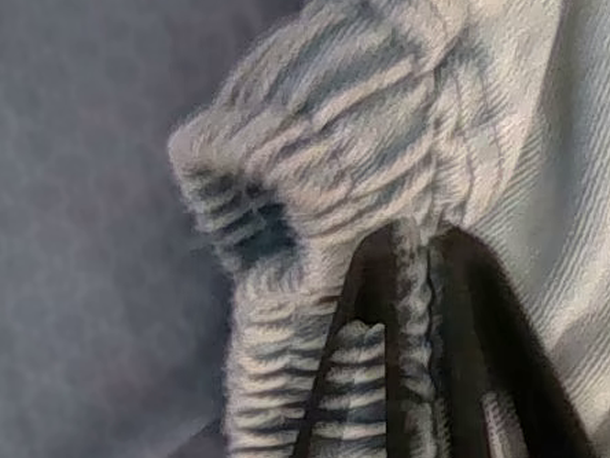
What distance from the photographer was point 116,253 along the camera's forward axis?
164mm

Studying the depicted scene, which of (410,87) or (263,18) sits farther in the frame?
(263,18)

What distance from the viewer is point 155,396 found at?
0.17 m

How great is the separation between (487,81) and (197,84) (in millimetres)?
61

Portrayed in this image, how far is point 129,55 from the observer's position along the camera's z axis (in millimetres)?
168

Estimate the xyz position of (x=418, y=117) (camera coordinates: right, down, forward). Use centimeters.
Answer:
(1.7, -1.6, 13.2)

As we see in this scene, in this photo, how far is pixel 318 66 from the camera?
13.3cm

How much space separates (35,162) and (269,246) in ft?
0.16

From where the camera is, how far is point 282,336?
13.3cm

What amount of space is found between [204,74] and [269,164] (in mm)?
49

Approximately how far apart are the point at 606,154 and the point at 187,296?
0.266ft

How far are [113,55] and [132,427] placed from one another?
6.8 centimetres

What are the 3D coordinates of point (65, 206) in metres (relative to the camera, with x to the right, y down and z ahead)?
(-0.043, -0.004, 0.161)

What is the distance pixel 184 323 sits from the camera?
6.64 inches

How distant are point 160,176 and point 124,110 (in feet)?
0.04

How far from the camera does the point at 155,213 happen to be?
168mm

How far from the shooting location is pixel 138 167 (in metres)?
0.17

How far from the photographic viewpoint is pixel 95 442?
0.527 ft

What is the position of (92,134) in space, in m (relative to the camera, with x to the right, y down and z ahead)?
(-0.038, -0.017, 0.164)
